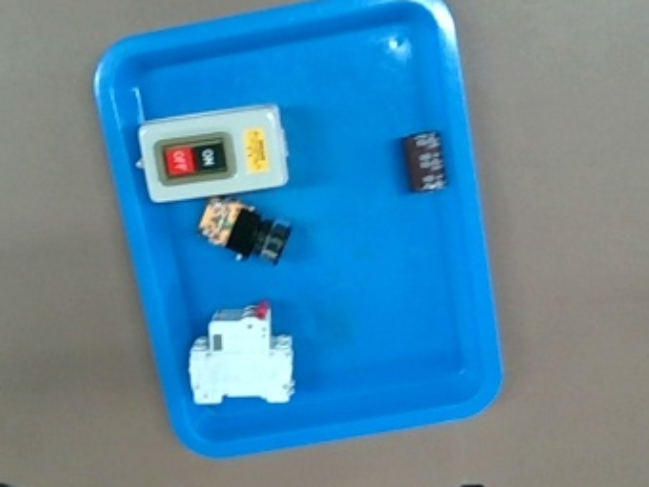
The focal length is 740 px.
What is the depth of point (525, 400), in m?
0.608
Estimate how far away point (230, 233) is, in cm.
55.4
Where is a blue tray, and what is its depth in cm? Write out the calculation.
Location: (348, 319)
Edge pixels: (265, 10), (347, 437)
Apparent size = sqrt((347 - 265)^2 + (437 - 10)^2) = 435 px
Real size: about 33.1 cm
Distance = focal length * real size / apparent size = 740 * 33.1 / 435 = 56.3 cm
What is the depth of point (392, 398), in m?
0.596
